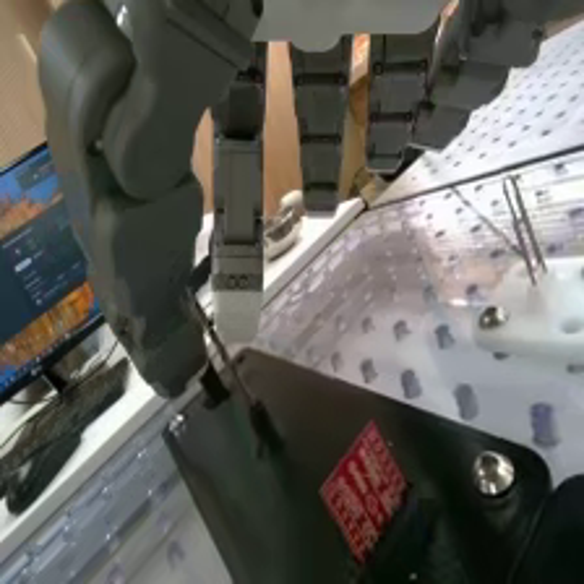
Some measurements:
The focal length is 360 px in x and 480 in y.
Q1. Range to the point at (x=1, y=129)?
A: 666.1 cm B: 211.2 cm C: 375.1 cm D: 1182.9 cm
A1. B

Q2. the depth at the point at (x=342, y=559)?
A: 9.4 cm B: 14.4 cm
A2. A

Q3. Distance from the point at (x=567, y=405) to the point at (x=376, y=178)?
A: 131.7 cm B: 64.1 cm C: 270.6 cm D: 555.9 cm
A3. C

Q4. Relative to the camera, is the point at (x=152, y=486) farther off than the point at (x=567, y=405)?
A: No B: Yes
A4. B

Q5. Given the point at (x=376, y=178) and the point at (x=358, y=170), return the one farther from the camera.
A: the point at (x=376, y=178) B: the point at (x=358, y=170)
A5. B

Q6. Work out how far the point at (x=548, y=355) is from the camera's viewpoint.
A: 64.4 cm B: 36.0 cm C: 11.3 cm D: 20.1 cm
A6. C

